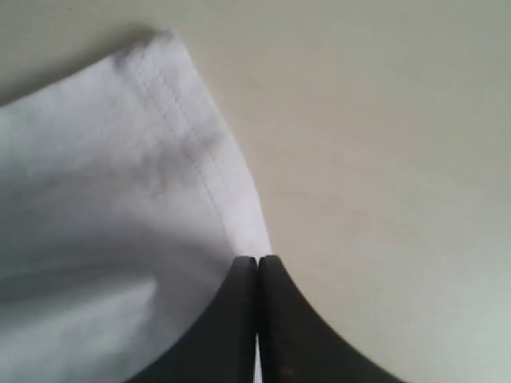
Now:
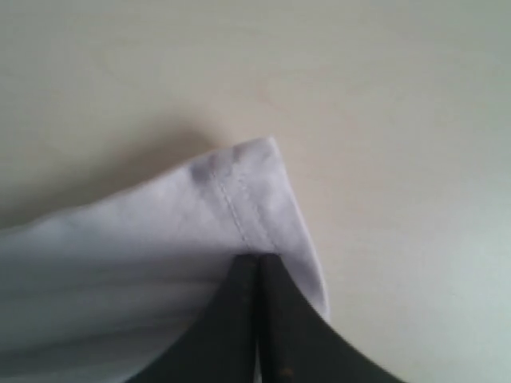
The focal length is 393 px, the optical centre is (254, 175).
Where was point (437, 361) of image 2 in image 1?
out of view
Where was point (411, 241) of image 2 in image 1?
out of view
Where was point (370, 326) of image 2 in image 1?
[484, 270]
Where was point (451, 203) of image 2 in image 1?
out of view
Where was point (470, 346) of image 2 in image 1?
out of view
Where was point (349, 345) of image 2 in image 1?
on the gripper
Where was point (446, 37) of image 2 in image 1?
out of view
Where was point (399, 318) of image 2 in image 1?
[507, 269]
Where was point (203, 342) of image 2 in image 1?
on the gripper
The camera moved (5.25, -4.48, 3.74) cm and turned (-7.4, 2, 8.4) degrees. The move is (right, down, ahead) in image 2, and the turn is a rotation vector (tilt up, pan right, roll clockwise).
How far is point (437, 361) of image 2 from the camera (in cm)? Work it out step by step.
Same point in image 1: out of view, so can't triangulate
Depth ~ 13.3 cm
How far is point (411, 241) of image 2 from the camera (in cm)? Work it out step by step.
Same point in image 1: out of view, so can't triangulate
Depth ~ 13.0 cm
